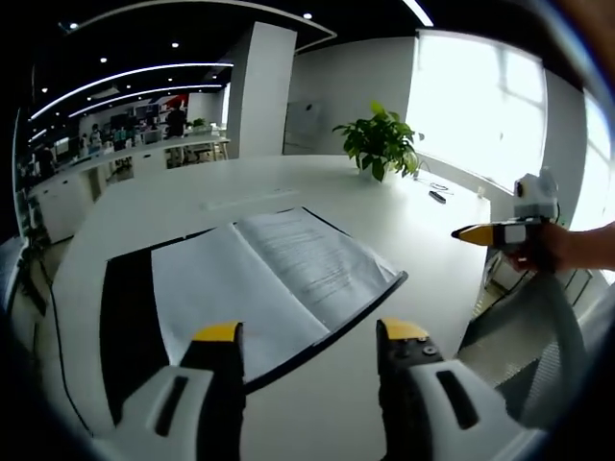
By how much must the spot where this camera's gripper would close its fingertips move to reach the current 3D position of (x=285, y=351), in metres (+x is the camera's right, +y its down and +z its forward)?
(-0.030, 0.073, 0.075)

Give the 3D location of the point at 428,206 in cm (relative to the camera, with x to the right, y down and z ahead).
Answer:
(47.2, -9.9, 71.3)

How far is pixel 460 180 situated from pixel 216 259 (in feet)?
7.89

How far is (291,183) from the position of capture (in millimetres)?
709

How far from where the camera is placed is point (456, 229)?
559 millimetres

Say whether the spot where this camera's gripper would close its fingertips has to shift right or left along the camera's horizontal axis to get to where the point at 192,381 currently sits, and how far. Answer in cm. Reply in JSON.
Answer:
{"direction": "left", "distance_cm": 4.3}

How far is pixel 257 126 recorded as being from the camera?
2541 mm

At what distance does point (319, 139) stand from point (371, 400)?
11.540ft

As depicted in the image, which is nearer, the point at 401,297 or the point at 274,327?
the point at 274,327

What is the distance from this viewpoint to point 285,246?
1.157 feet

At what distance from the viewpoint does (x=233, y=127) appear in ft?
8.38

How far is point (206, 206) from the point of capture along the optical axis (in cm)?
48.2

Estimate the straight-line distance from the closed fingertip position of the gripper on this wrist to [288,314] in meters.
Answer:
0.13

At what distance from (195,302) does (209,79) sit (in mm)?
7397

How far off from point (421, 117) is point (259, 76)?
220.3 centimetres

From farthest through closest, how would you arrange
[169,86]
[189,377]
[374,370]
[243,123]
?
[169,86]
[243,123]
[374,370]
[189,377]

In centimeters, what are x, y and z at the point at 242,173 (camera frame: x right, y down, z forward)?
(-28.1, -23.7, 78.3)

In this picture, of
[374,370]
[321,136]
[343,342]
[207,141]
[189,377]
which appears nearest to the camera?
[189,377]

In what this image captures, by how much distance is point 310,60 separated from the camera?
2.87 metres

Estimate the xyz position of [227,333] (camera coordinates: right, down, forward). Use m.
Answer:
(-0.040, 0.049, 0.082)

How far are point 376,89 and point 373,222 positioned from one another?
2.71m

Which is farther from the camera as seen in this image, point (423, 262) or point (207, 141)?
point (207, 141)

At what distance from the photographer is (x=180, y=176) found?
2.320ft

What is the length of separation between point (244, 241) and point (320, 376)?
10.14 inches

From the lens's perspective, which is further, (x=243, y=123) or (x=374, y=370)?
(x=243, y=123)

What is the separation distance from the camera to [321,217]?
49.8cm

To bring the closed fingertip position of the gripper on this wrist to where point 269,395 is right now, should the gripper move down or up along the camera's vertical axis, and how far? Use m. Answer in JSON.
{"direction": "down", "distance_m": 0.104}
